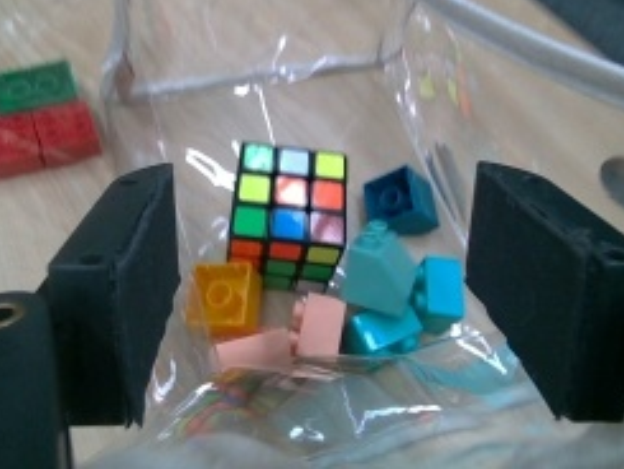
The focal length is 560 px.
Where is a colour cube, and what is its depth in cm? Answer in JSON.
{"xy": [286, 228], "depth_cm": 26.4}
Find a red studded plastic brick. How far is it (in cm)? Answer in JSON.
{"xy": [64, 128], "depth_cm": 32.5}
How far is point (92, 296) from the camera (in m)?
0.066
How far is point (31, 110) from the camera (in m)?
0.329
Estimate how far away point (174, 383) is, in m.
0.272
